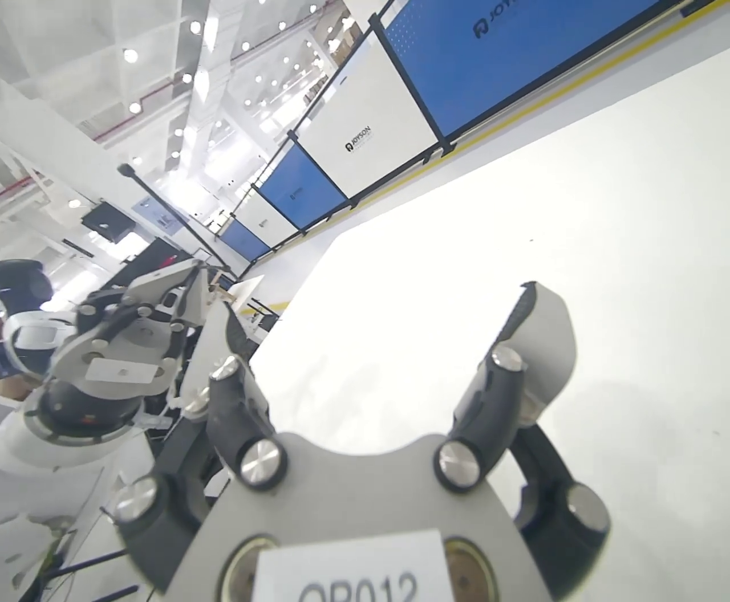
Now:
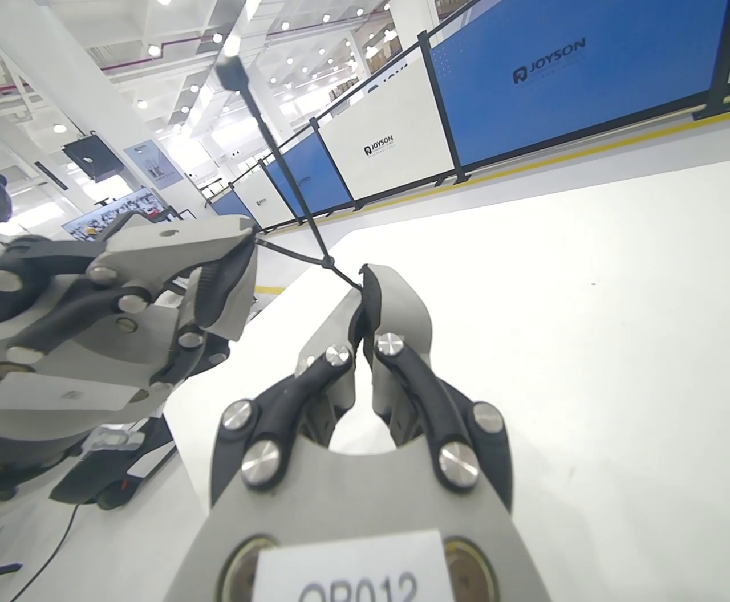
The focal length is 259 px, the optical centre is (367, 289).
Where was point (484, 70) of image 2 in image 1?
[443, 34]
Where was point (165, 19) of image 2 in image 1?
[137, 75]
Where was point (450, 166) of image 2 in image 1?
[434, 140]
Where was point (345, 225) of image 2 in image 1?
[345, 225]
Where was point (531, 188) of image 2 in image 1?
[520, 141]
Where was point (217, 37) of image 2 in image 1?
[186, 78]
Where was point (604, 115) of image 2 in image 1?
[581, 42]
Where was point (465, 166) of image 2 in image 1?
[448, 135]
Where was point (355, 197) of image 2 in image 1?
[348, 196]
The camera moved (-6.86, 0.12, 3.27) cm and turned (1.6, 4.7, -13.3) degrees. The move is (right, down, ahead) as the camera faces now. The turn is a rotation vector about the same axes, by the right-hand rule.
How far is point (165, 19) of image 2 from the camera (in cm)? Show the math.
In image 1: (137, 75)
Lens distortion: too large to triangulate
Depth: about 443.5 cm
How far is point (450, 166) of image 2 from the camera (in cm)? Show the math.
In image 1: (434, 140)
Lens distortion: small
Corrected for the turn = (434, 140) rotated by (-1.6, -4.7, 13.3) degrees = (441, 169)
Disparity in x = 441 - 450 = -9 px, too small to triangulate
Depth: about 234.9 cm
